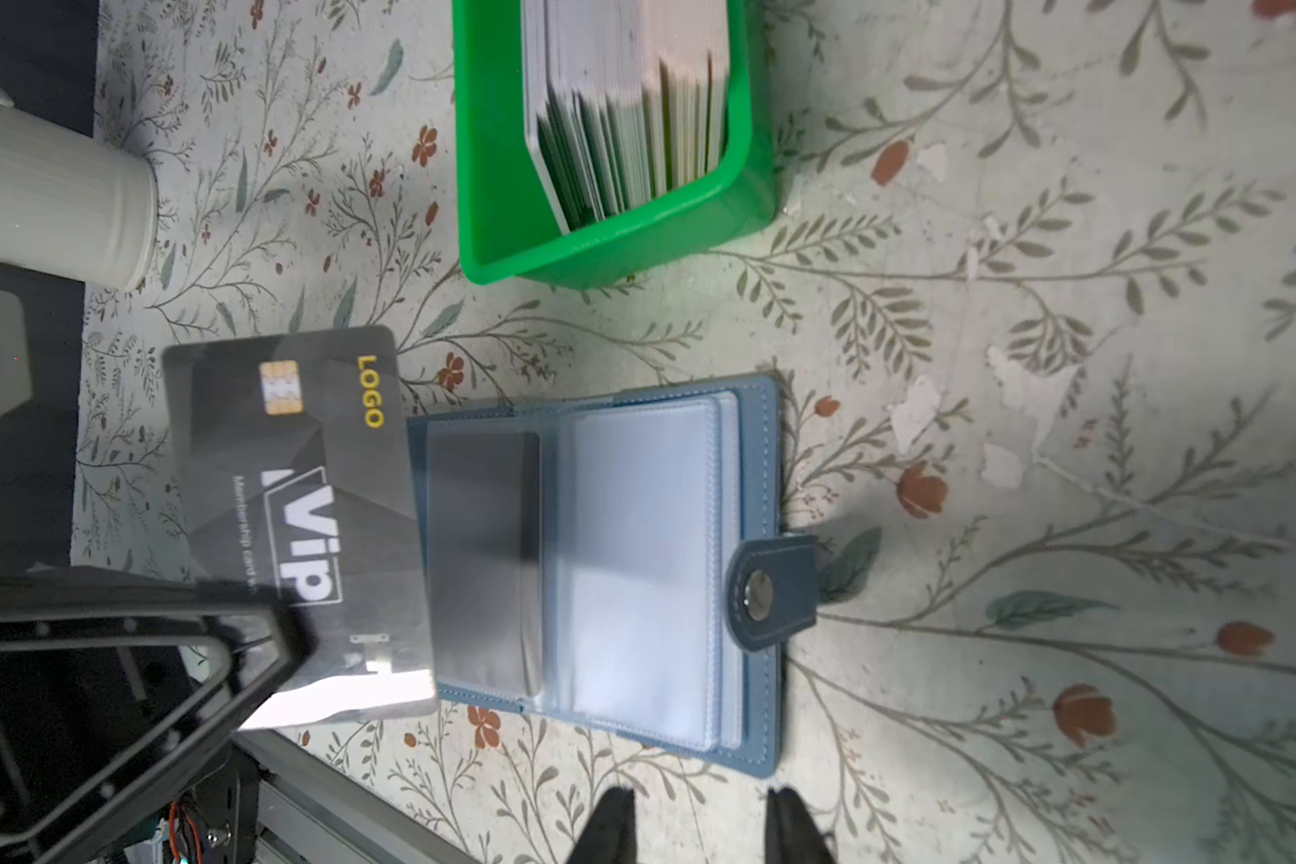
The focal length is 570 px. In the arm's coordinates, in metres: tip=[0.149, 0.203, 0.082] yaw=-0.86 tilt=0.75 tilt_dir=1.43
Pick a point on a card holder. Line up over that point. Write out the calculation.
Card holder: pixel (648, 515)
Going straight down, the gripper lands at: (828, 710)
Offset right in the picture ≈ -0.051 m
Offset up in the picture ≈ 0.051 m
Picture right, in the arm's axes = (cos(yaw), sin(yaw)) = (cos(-0.86), sin(-0.86)) = (0.652, -0.758)
Picture up, in the arm's axes = (-sin(yaw), cos(yaw)) = (0.758, 0.652)
Move = offset right * picture right + offset up * picture up = -0.051 * (0.652, -0.758) + 0.051 * (0.758, 0.652) = (0.005, 0.072) m
Goal = tip + move = (0.149, 0.203) + (0.005, 0.072) = (0.154, 0.275) m
Length of the move = sqrt(0.005^2 + 0.072^2) = 0.072 m
Lined up before moving (within 0.02 m)? 0.072 >= 0.02, so no
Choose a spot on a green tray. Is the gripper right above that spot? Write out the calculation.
Green tray: pixel (490, 100)
Going straight down, the gripper lands at: (828, 710)
Offset right in the picture ≈ -0.091 m
Offset up in the picture ≈ 0.171 m
Picture right, in the arm's axes = (cos(yaw), sin(yaw)) = (cos(-0.86), sin(-0.86)) = (0.652, -0.758)
Picture up, in the arm's axes = (-sin(yaw), cos(yaw)) = (0.758, 0.652)
Move = offset right * picture right + offset up * picture up = -0.091 * (0.652, -0.758) + 0.171 * (0.758, 0.652) = (0.070, 0.180) m
Goal = tip + move = (0.149, 0.203) + (0.070, 0.180) = (0.219, 0.383) m
Length of the move = sqrt(0.070^2 + 0.180^2) = 0.193 m
Lined up (within 0.02 m)? 0.193 >= 0.02, so no
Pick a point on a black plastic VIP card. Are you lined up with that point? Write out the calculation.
Black plastic VIP card: pixel (287, 410)
Going straight down, the gripper lands at: (828, 710)
Offset right in the picture ≈ -0.095 m
Offset up in the picture ≈ 0.072 m
Picture right, in the arm's axes = (cos(yaw), sin(yaw)) = (cos(-0.86), sin(-0.86)) = (0.652, -0.758)
Picture up, in the arm's axes = (-sin(yaw), cos(yaw)) = (0.758, 0.652)
Move = offset right * picture right + offset up * picture up = -0.095 * (0.652, -0.758) + 0.072 * (0.758, 0.652) = (-0.007, 0.119) m
Goal = tip + move = (0.149, 0.203) + (-0.007, 0.119) = (0.142, 0.322) m
Length of the move = sqrt((-0.007)^2 + 0.119^2) = 0.119 m
Lined up (within 0.02 m)? 0.119 >= 0.02, so no
